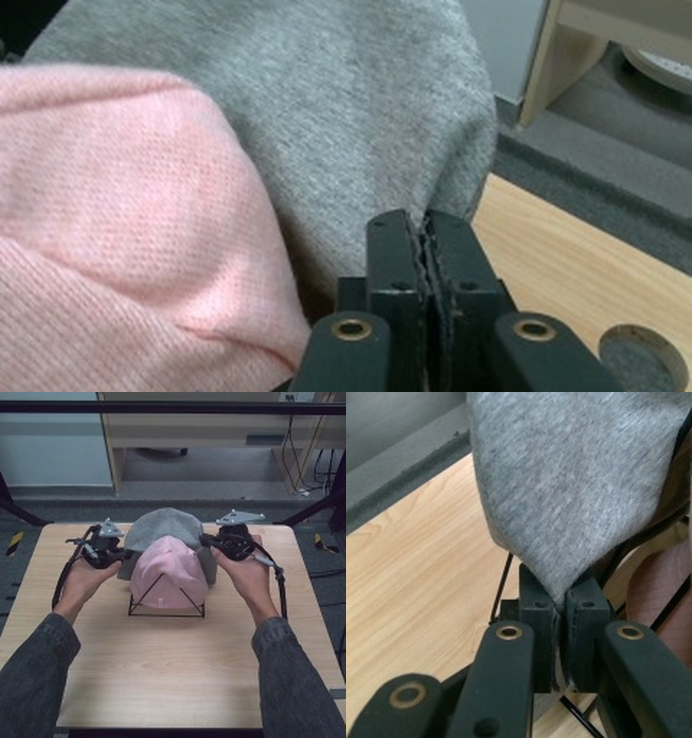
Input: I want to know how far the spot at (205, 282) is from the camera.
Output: about 4.2 inches
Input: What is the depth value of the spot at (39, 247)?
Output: about 3.7 inches
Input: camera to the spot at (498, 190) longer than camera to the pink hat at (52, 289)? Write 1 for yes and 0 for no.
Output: 1
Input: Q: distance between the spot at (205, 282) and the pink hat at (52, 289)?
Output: about 1.1 inches
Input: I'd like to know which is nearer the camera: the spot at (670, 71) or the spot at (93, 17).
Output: the spot at (93, 17)
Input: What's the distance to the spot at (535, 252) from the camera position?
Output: about 13.1 inches
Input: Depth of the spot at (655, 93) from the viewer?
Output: about 60.8 inches
